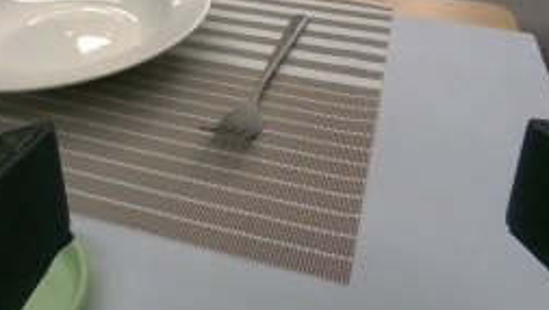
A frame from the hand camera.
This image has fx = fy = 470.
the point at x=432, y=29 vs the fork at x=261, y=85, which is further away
the point at x=432, y=29
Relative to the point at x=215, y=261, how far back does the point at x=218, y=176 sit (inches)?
about 1.5 in
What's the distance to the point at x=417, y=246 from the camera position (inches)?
about 8.7 in
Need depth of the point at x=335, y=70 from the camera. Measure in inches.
about 13.0 in
